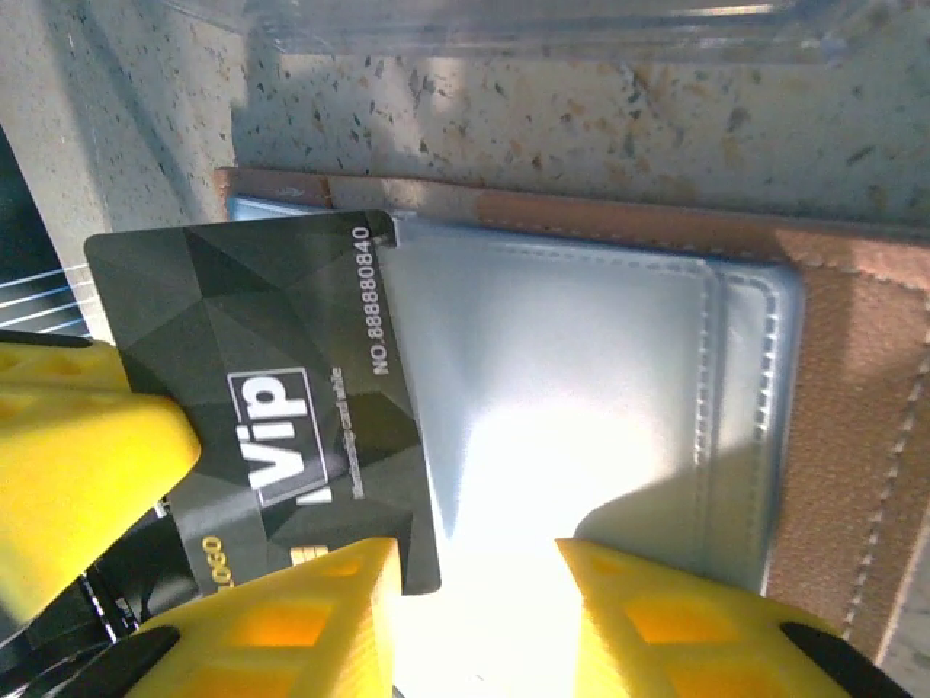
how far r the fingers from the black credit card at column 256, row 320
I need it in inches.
2 inches
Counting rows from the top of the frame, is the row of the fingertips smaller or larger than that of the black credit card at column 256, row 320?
larger
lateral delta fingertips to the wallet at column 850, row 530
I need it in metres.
0.04 metres right
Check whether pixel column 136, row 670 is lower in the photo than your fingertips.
yes
